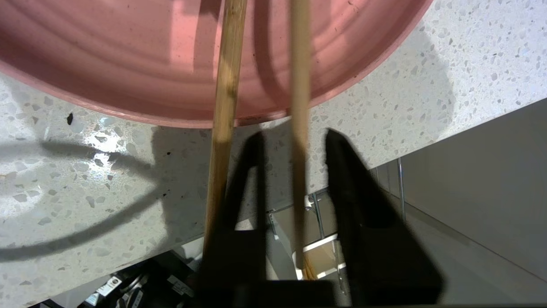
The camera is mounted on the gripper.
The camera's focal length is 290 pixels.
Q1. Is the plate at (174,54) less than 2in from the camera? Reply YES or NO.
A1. NO.

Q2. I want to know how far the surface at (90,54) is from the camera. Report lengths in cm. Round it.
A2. It's 10cm away.

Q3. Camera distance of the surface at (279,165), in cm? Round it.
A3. I'd estimate 14cm.

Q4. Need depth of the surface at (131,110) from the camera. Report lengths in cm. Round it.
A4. Estimated at 10cm.

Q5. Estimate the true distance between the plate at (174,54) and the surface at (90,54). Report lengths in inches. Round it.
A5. roughly 1in

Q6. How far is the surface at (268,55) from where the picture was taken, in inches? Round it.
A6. 5in from the camera.

